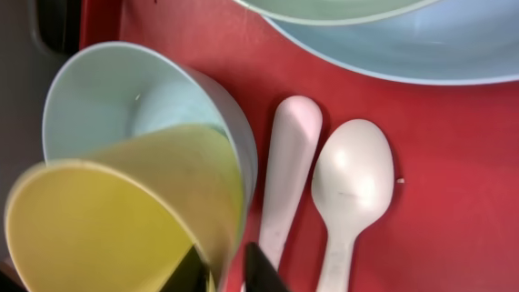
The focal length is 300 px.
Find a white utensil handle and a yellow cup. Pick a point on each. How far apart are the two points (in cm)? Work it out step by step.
White utensil handle: pixel (335, 283), depth ≈ 15.2 cm
Yellow cup: pixel (112, 211), depth ≈ 13.2 cm
Gap in the image plane ≈ 11.6 cm
Depth gap = 15.2 − 13.2 = 2.0 cm
Straight-line distance = √(gap in the image plane² + depth gap²) = √(11.6² + 2.0²) = 11.8 cm
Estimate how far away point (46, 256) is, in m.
0.110
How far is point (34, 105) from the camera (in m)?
0.183
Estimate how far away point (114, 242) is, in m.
0.130
